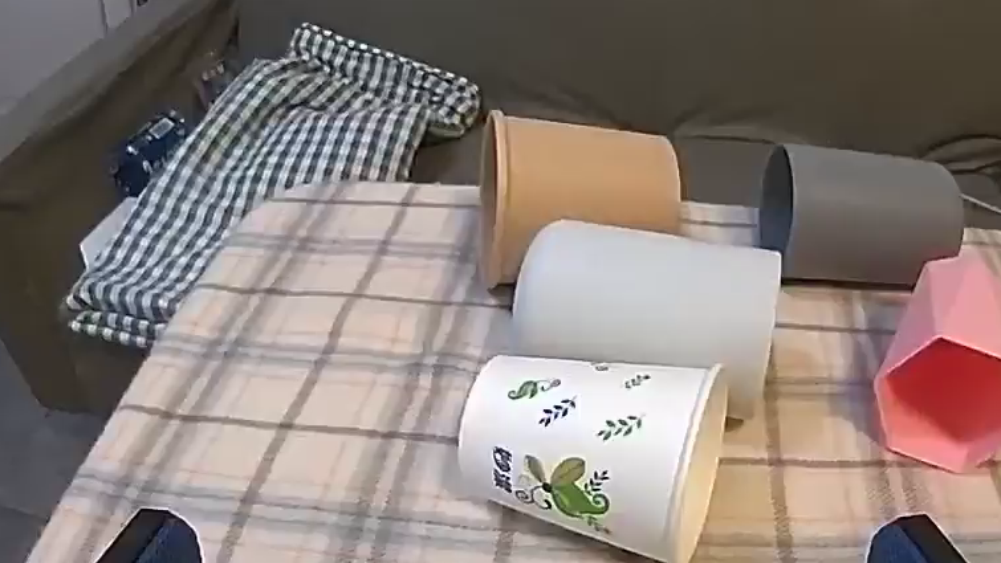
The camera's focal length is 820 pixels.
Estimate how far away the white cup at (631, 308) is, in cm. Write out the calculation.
Actual size ≈ 10.0 cm
Endpoints: (518, 283), (771, 339)
Size in the image = √((771 - 518)² + (339 - 283)²) = 259 px
Distance from the camera = focal length × actual size / size in the image = 820 × 10.0 / 259 = 31.7 cm
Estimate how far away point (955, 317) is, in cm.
30.3
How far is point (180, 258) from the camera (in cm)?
74.8
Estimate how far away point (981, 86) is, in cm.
92.5
